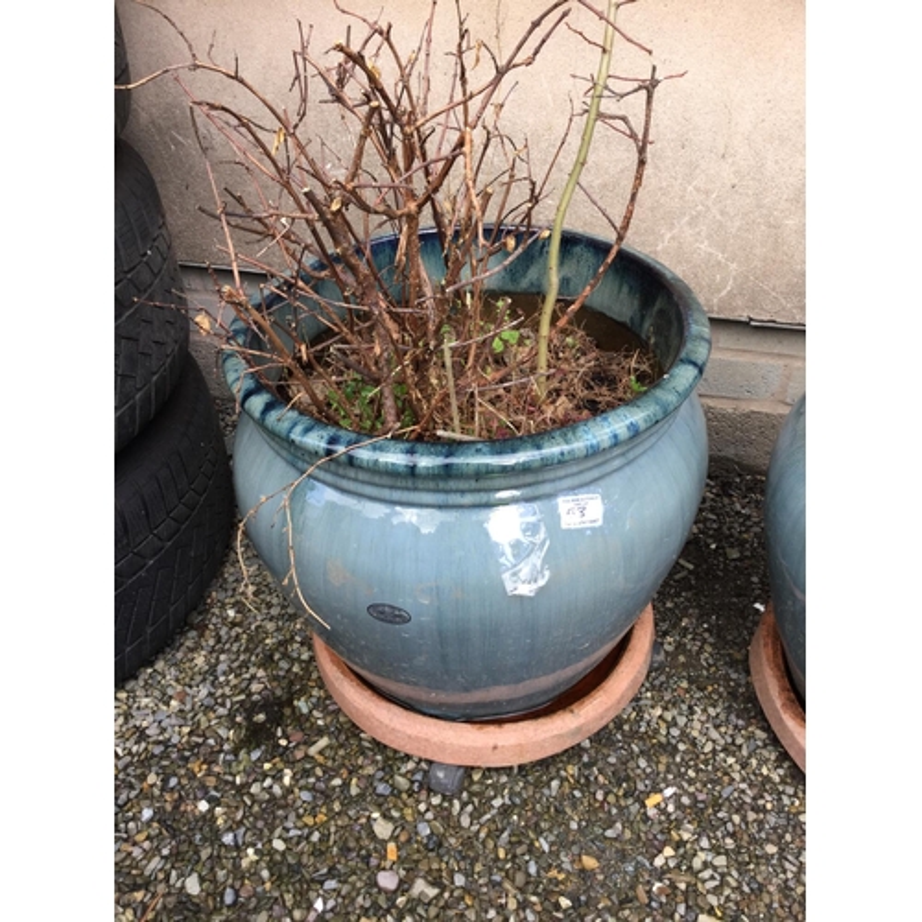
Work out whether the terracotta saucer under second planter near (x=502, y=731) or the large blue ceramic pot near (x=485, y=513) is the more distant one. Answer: The terracotta saucer under second planter
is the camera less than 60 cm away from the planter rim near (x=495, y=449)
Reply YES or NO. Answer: NO
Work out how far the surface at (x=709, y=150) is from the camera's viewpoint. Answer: About 153.9 cm
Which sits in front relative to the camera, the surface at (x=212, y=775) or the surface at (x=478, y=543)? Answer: The surface at (x=478, y=543)
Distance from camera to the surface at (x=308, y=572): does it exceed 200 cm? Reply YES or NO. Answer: NO
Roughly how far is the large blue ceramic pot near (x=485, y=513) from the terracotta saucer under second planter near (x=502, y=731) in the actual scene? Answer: About 33.1 cm
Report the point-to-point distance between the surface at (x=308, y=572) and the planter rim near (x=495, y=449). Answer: About 22.8 cm
